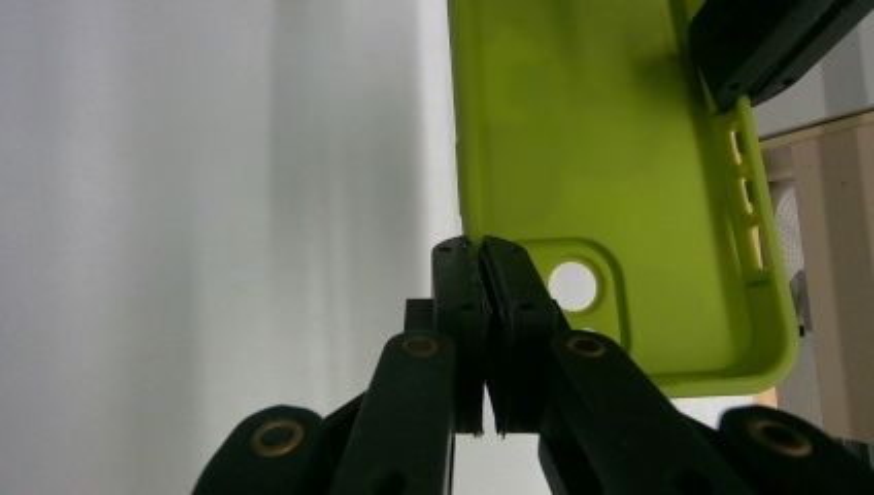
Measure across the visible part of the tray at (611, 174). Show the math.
Physical size: about 7.0 cm
Edges: (462, 205), (765, 187)
Apparent size = sqrt((765 - 462)^2 + (205 - 187)^2) = 304 px
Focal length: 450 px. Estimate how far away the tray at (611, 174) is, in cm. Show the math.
Distance from the camera = focal length * physical size / apparent size = 450 * 7.0 / 304 = 10.4 cm
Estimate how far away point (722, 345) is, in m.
0.10
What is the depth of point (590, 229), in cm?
11.0
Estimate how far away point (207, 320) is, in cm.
16.4
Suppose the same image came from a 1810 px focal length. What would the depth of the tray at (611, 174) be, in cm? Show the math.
Distance from the camera = focal length * physical size / apparent size = 1810 * 7.0 / 304 = 41.7 cm
